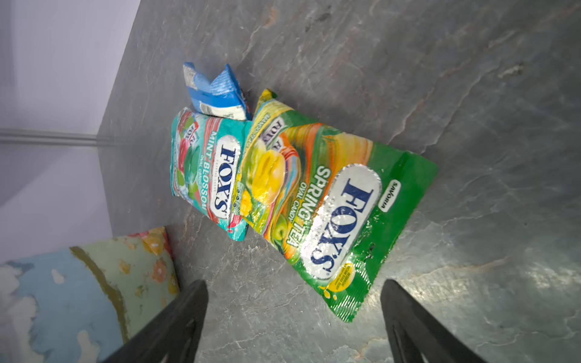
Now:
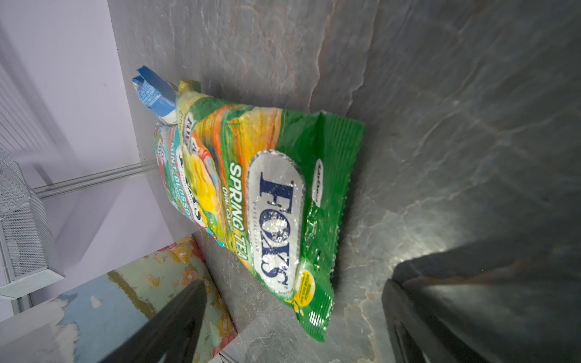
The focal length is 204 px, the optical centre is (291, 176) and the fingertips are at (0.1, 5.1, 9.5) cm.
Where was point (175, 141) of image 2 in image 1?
[220, 131]
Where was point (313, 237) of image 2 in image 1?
[369, 234]
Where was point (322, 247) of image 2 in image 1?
[378, 242]
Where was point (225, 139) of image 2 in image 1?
[319, 147]
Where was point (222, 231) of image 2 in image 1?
[268, 220]
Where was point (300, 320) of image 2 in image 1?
[331, 304]
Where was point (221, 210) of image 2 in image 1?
[280, 201]
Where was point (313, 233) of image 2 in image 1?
[369, 231]
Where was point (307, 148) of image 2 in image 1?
[391, 170]
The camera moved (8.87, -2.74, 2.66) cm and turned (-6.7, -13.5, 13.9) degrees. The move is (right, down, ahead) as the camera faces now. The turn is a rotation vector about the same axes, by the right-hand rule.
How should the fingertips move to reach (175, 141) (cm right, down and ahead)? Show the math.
Same point in image 1: (220, 131)
Lens distortion: small
Without the rotation = (220, 131) rotated by (6.7, 13.5, -13.9) degrees = (258, 121)
Parallax in x = 258 - 175 = 83 px
Pixels from centre = 258 - 291 = -33 px
Depth = (focal length · move right - pixels from centre · move ahead) / parallax = (204 · 8.87 - (-33) · 2.66) / 83 = (1809.48 - (-87.78)) / 83 = 1897.26 / 83 = 22.9 cm
Right of the camera ≈ -13.1 cm
Down from the camera ≈ -3.7 cm
From the fingertips = (right, down, depth) - fingertips = (-13.1, -3.7, 22.9) - (0.1, 5.1, 9.5) = (-13.2, -8.8, 13.4) cm
Would the fingertips close on that exact spot? no
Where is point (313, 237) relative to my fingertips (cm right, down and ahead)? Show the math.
Same point in image 1: (369, 234)
Lens distortion: small
Without the rotation = (369, 234) rotated by (6.7, 13.5, -13.9) degrees = (439, 186)
Parallax in x = 439 - 313 = 126 px
Pixels from centre = 439 - 291 = 148 px
Depth = (focal length · move right - pixels from centre · move ahead) / parallax = (204 · 8.87 - 148 · 2.66) / 126 = (1809.48 - 393.68) / 126 = 1415.8 / 126 = 11.2 cm
Right of the camera ≈ 1.2 cm
Down from the camera ≈ 3.1 cm
From the fingertips = (right, down, depth) - fingertips = (1.2, 3.1, 11.2) - (0.1, 5.1, 9.5) = (1.1, -2.0, 1.7) cm
Would the fingertips close on that exact spot? no
